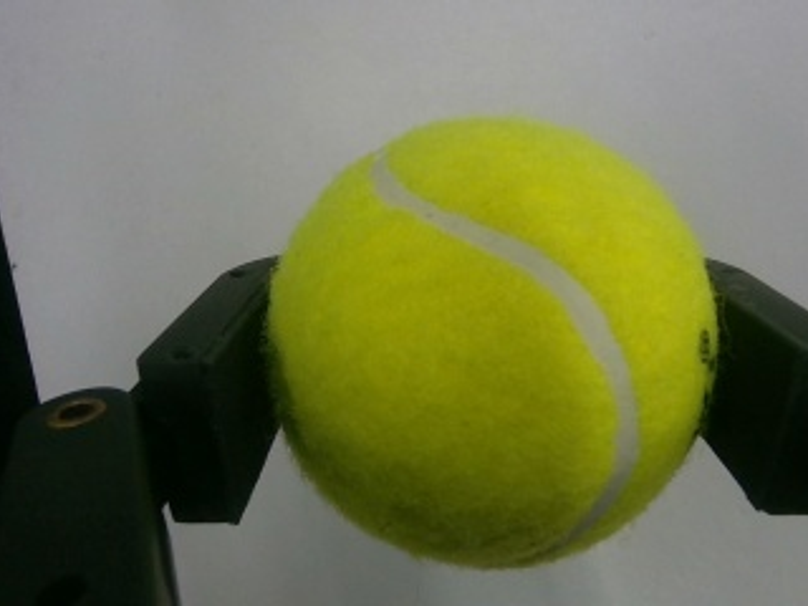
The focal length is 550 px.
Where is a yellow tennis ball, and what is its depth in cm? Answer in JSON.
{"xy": [493, 339], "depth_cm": 6.7}
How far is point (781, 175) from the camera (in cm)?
18.9
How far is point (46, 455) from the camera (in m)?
0.062
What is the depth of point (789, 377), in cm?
7.3
